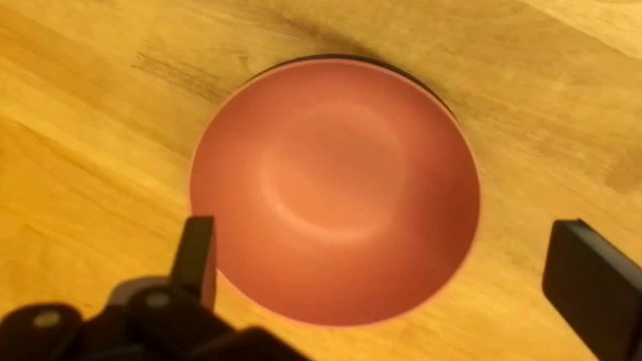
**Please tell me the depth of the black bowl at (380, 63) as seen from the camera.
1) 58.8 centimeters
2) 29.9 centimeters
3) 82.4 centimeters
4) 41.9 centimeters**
4

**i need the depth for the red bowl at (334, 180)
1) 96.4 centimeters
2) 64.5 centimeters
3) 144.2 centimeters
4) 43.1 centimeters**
4

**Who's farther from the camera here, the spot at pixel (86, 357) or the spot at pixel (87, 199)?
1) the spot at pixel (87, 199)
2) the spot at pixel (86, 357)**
1

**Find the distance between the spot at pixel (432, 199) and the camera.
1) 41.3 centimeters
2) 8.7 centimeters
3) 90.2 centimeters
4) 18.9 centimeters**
1

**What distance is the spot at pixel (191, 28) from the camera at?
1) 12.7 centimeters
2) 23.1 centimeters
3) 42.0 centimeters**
3

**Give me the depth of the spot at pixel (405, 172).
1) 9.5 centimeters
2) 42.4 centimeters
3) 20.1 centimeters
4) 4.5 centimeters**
2

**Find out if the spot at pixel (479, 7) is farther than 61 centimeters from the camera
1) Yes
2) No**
2

